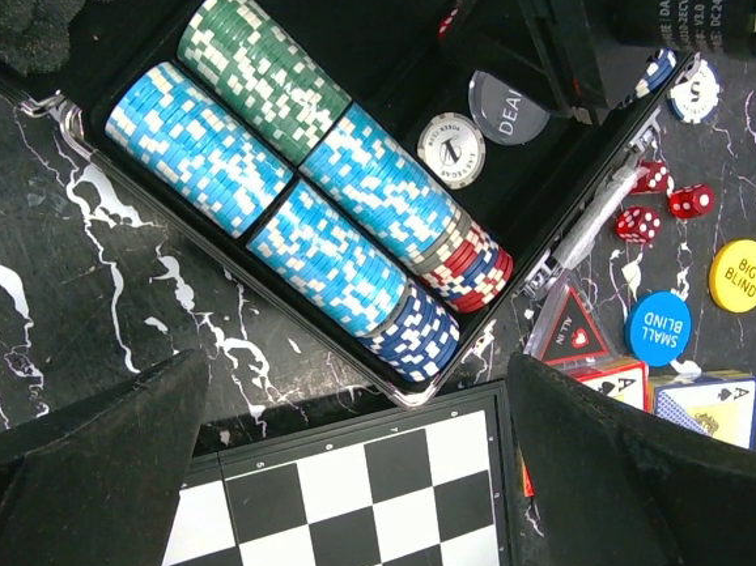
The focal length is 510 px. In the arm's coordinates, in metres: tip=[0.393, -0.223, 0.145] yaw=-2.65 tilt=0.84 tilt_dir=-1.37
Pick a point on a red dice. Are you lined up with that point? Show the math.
Red dice: at (693, 200)
Where the gripper would land if it went straight down: (297, 325)
Error right in the picture ≈ 0.250 m
Error up in the picture ≈ 0.070 m
Picture right, in the arm's axes = (cos(yaw), sin(yaw)) = (cos(-2.65), sin(-2.65)) = (-0.882, -0.472)
Picture up, in the arm's axes = (-sin(yaw), cos(yaw)) = (0.472, -0.882)
Move = error right × picture right + error up × picture up = 0.250 × (-0.882, -0.472) + 0.070 × (0.472, -0.882) = (-0.187, -0.180) m
Target = tip + move = (0.393, -0.223) + (-0.187, -0.180) = (0.206, -0.403) m
Distance to move = √((-0.187)² + (-0.180)²) = 0.260 m
Lined up (within 0.02 m)? 0.260 ≥ 0.02, so no
